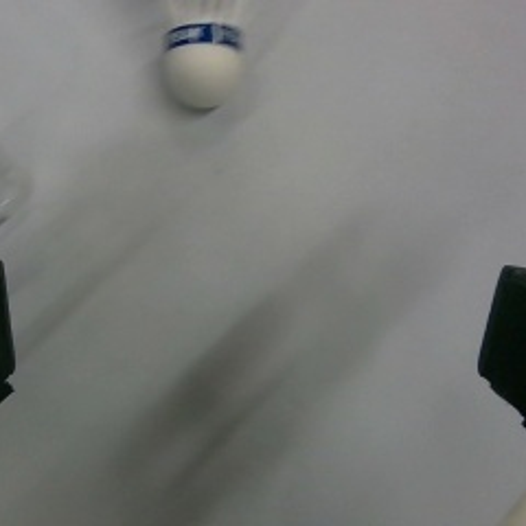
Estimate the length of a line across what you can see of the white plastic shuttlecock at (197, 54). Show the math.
Real size ≈ 2.4 cm
Endpoints: (165, 54), (239, 54)
Size in pixels = 239 - 165 = 74 px
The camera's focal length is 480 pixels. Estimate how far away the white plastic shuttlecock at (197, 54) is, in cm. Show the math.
Depth = focal length * real size / size in pixels = 480 * 2.4 / 74 = 15.6 cm
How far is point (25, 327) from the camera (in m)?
0.158
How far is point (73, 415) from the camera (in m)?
0.155
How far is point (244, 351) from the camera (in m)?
0.160
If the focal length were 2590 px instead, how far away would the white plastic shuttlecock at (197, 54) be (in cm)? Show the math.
Depth = focal length * real size / size in pixels = 2590 * 2.4 / 74 = 84.0 cm
